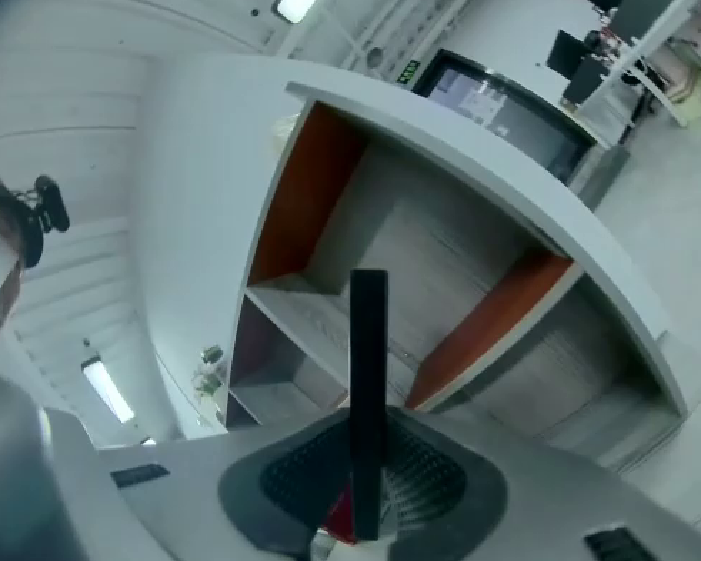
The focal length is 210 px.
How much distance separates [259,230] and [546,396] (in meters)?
0.488

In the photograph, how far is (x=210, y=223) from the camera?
1.752 feet

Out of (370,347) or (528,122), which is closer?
(370,347)

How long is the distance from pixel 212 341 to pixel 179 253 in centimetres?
34.4

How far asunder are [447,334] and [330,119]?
12.80 inches

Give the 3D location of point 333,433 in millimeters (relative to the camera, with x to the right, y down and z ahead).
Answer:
(-9, 68, 84)

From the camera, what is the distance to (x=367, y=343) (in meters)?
0.094

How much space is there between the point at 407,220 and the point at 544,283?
19.4 cm

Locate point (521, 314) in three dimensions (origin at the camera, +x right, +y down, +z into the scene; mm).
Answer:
(138, 26, 142)

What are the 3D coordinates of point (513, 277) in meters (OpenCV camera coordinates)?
(0.188, -0.006, 0.210)

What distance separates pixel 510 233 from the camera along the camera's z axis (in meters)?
0.226

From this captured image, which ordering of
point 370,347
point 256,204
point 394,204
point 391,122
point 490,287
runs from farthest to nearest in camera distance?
point 256,204, point 394,204, point 490,287, point 391,122, point 370,347

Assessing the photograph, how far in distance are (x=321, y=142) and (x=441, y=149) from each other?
14.6cm

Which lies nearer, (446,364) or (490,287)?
(446,364)

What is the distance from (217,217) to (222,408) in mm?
572

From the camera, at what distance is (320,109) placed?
7.56 inches

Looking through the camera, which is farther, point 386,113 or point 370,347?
point 386,113

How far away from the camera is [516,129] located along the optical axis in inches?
74.14

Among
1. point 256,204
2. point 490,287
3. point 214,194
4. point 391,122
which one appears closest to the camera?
point 391,122

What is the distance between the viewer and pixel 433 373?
0.798 ft

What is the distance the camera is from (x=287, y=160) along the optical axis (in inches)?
8.34

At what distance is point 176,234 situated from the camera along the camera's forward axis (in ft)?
2.199

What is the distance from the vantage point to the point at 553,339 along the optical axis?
0.221 meters
